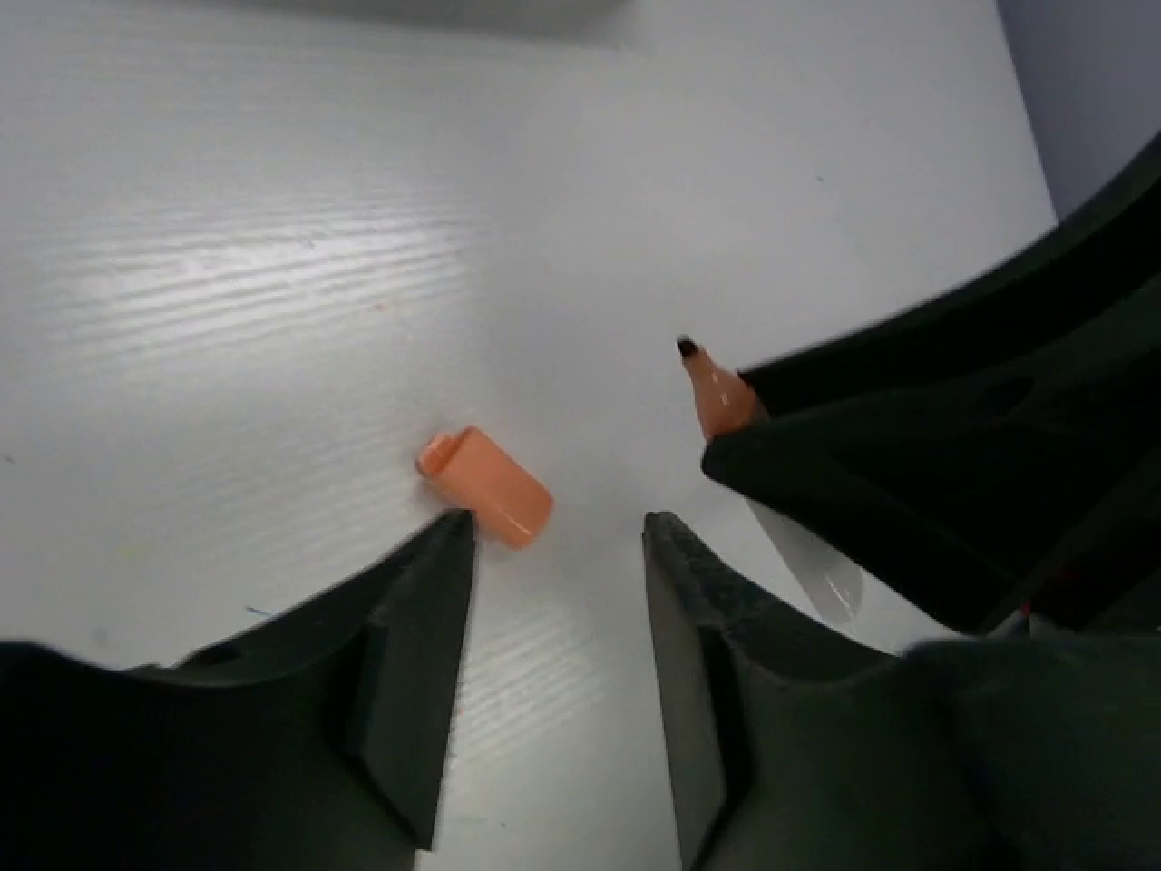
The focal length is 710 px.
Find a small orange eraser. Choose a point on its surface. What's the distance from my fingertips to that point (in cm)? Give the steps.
Where the fingertips would meet: pixel (557, 523), depth ≈ 14.9 cm
Small orange eraser: pixel (465, 467), depth ≈ 22.3 cm
Forward = object depth − fingertip depth = 22.3 − 14.9 = 7.4 cm
Right of the fingertips ≈ -3.2 cm
Down from the fingertips ≈ -1.0 cm
Straight-line distance = √(forward² + right² + down²) = √(7.4² + (-3.2)² + (-1.0)²) = 8.1 cm
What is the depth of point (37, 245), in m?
0.177
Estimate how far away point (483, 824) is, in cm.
22.4
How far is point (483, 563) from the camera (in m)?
0.236
